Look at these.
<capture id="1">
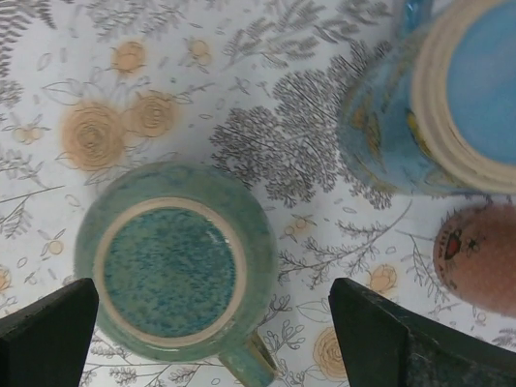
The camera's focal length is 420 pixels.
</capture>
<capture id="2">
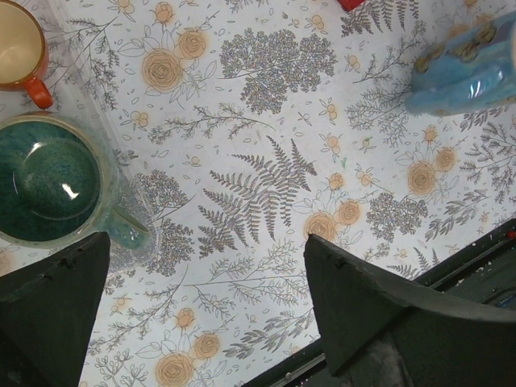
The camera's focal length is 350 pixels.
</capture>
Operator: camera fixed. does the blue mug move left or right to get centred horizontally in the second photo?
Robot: left
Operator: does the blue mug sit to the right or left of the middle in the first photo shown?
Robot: left
